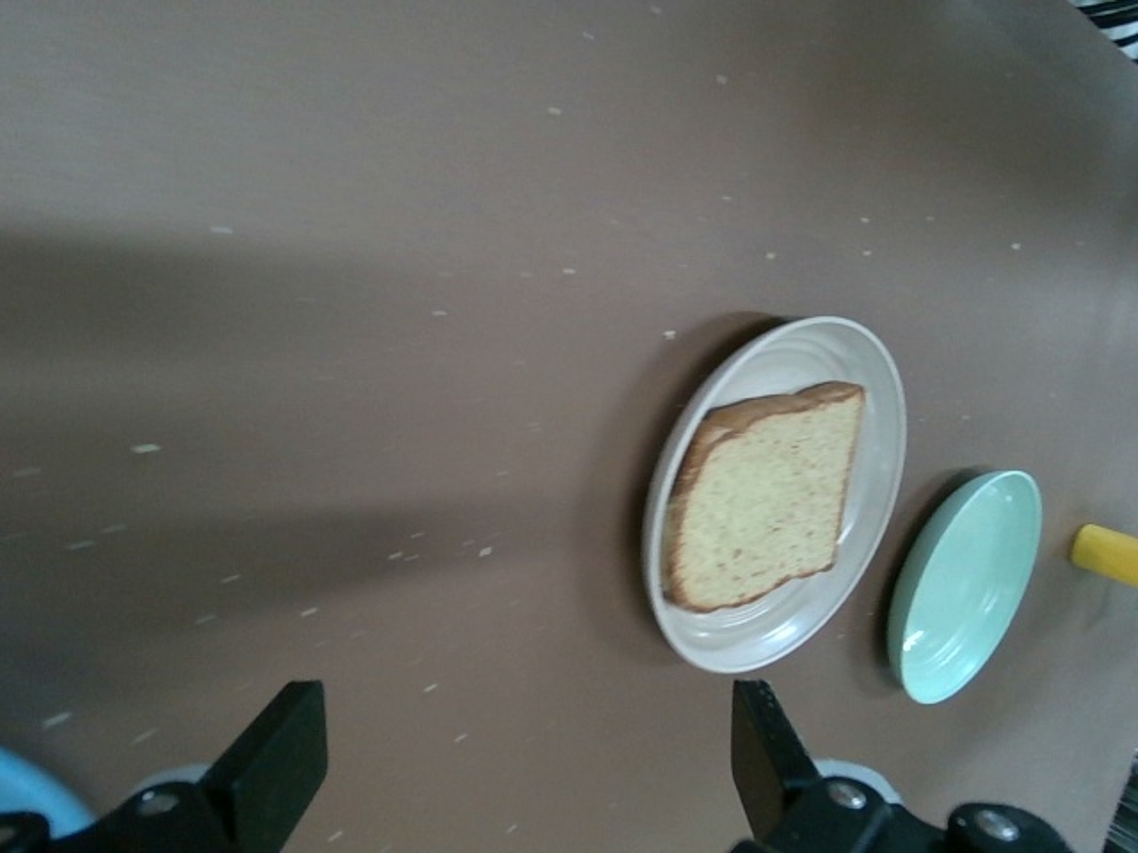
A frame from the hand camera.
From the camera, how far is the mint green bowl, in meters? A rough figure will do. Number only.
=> 0.57
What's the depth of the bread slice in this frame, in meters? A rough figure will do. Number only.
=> 0.36
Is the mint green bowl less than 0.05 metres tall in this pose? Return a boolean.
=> True
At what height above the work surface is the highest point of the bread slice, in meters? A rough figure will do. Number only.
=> 0.03
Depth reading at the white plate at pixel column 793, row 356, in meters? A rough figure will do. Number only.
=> 0.36
